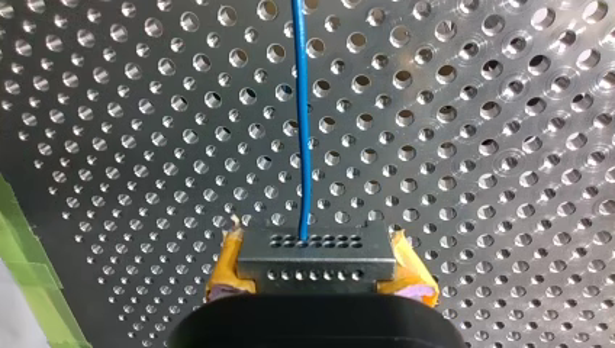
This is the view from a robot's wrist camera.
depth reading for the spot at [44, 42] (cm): 23.5
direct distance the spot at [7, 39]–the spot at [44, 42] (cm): 2.3
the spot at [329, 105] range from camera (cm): 22.5
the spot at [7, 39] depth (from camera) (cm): 23.7
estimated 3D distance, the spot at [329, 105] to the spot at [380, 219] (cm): 7.8
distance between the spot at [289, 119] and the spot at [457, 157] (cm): 9.1
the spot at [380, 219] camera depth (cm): 26.1
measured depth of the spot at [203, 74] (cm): 22.8
